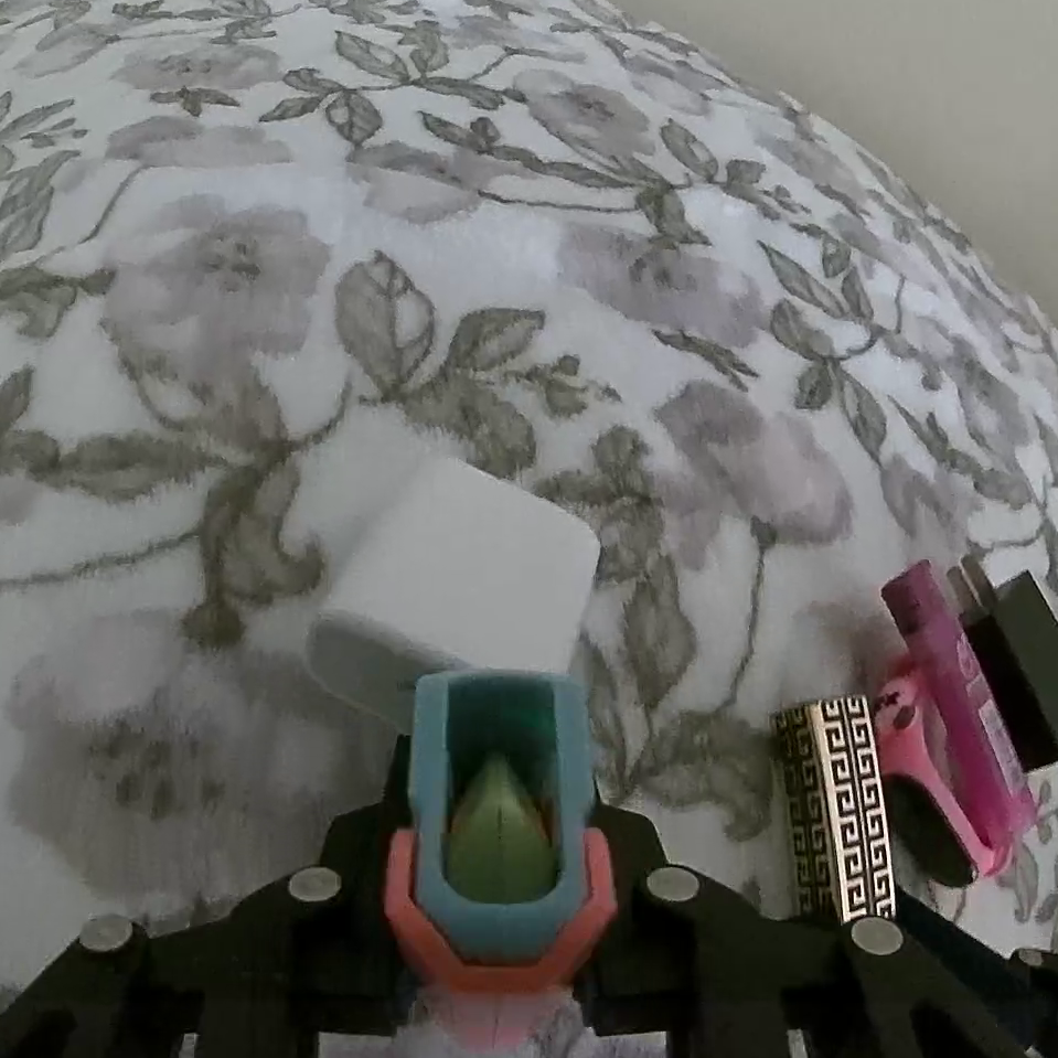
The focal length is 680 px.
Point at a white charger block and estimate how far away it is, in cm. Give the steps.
Position in the image: (470, 570)
Edge pixels: (355, 552), (568, 666)
Size in the image = sqrt((568 - 355)**2 + (666 - 552)**2) = 242 px
Real size ~ 4.2 cm
Distance from the camera = focal length * real size / size in the image = 680 * 4.2 / 242 = 11.8 cm
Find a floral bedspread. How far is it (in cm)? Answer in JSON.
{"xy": [22, 366], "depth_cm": 13.6}
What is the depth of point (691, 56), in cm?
31.1
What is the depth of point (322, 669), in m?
0.121
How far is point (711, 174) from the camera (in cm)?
24.3
